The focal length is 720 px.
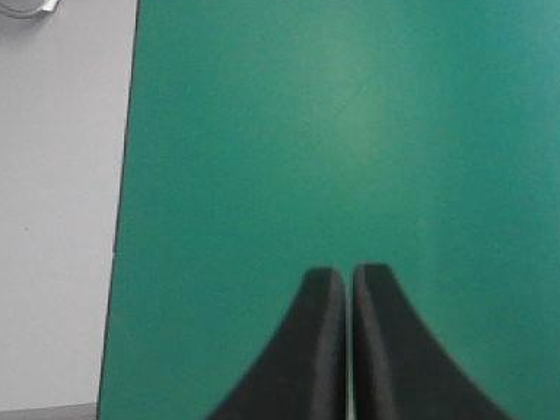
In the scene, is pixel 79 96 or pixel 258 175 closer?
pixel 258 175

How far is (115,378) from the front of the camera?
43.3 centimetres

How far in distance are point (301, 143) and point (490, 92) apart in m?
0.11

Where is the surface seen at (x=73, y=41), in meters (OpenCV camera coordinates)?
(-0.600, -0.494, 2.128)

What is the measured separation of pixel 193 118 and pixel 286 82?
0.07 meters

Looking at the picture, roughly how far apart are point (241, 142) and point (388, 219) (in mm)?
109

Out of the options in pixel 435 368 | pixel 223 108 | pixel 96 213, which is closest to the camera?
pixel 435 368

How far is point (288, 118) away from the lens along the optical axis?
1.373ft

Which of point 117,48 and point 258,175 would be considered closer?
point 258,175

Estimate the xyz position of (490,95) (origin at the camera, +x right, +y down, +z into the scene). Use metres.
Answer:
(0.108, -0.058, 0.359)

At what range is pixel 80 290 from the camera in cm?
185.0

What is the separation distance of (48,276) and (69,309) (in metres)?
0.12

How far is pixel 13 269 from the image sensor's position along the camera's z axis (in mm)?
1990

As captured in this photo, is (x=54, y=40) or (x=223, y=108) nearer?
(x=223, y=108)

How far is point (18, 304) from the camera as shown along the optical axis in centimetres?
194.6

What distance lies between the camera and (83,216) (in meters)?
1.92

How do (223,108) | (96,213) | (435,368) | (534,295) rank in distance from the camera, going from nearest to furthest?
(435,368), (534,295), (223,108), (96,213)

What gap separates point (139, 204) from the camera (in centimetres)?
45.9

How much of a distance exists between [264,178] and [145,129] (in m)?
0.10

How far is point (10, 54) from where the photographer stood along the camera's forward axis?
2.25m

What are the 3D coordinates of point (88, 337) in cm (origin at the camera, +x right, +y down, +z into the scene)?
(-44.8, 29.6, 180.3)

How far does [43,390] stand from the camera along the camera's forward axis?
1.83 metres

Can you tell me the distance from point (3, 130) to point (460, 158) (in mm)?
2029
